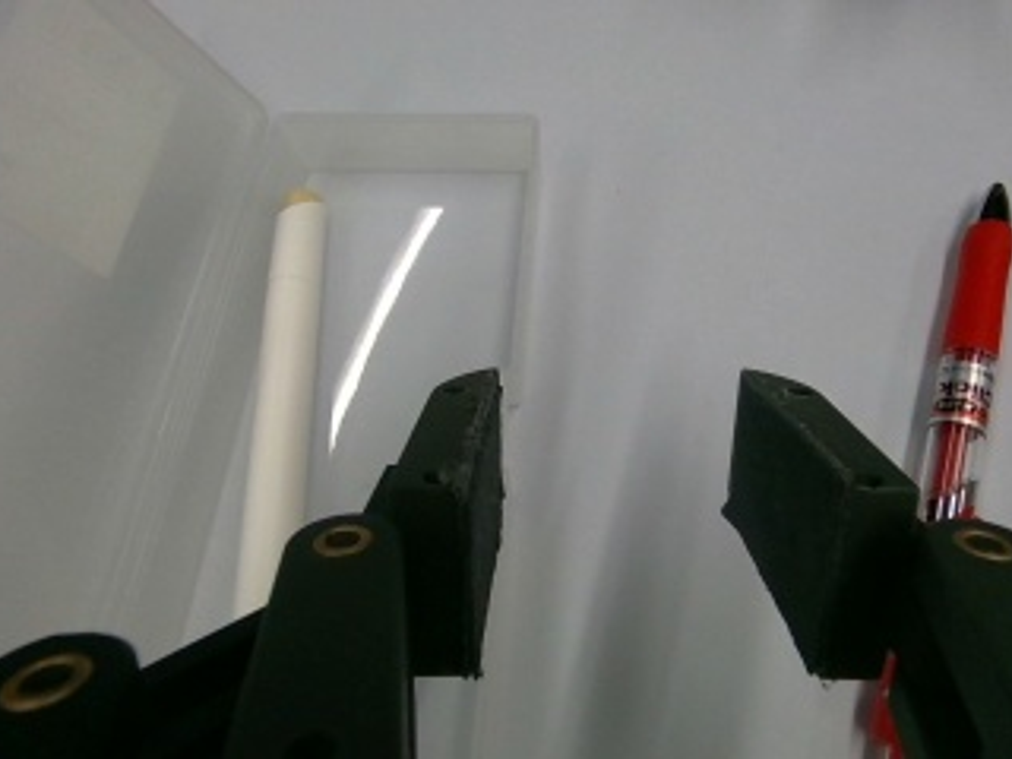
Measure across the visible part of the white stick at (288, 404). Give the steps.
True span ≈ 1.2 cm
Edges: (258, 401), (311, 407)
Span in pixels = √((311 - 258)² + (407 - 401)²) = 53 px
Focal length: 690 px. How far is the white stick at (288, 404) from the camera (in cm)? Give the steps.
Depth = focal length × true span / span in pixels = 690 × 1.2 / 53 = 15.6 cm
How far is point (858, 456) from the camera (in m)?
0.076
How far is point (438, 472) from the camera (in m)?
0.076
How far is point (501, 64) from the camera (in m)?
0.215
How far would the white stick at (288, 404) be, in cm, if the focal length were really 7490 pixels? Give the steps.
Depth = focal length × true span / span in pixels = 7490 × 1.2 / 53 = 169.6 cm
